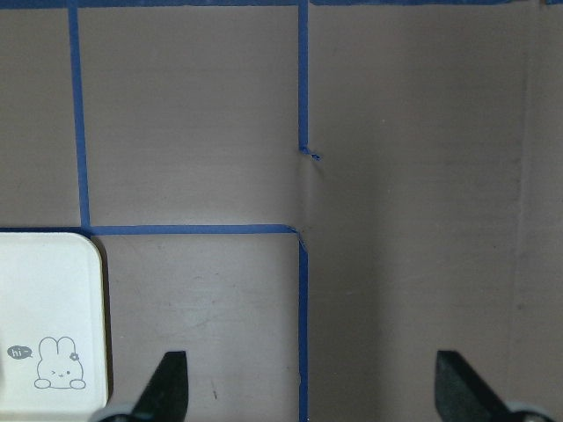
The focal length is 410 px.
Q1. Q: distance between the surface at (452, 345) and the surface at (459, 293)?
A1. 0.063 m

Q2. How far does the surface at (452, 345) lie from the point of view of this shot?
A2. 0.467 m

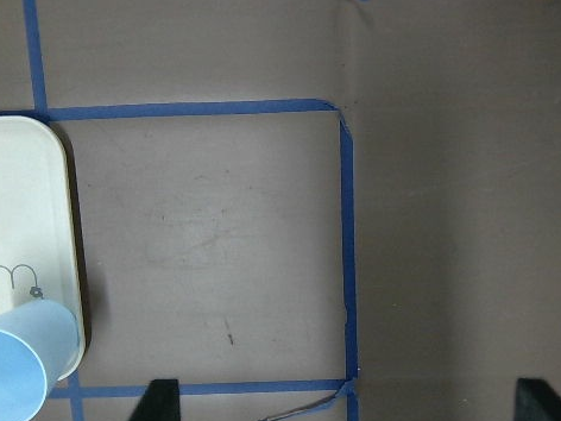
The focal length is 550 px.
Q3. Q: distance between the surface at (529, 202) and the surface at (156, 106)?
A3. 0.308 m

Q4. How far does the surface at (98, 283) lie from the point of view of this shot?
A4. 0.473 m

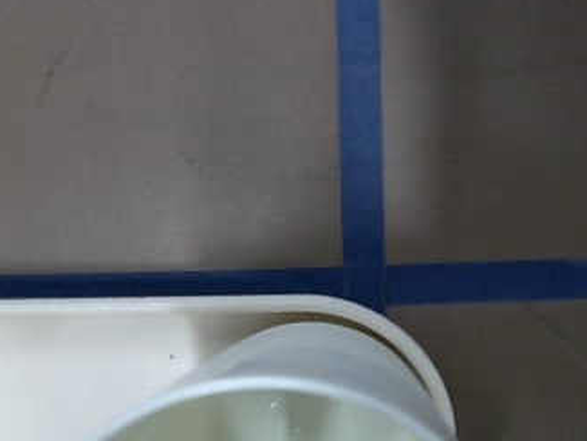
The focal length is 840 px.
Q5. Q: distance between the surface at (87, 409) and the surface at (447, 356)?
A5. 0.088 m

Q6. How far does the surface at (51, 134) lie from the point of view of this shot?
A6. 0.203 m

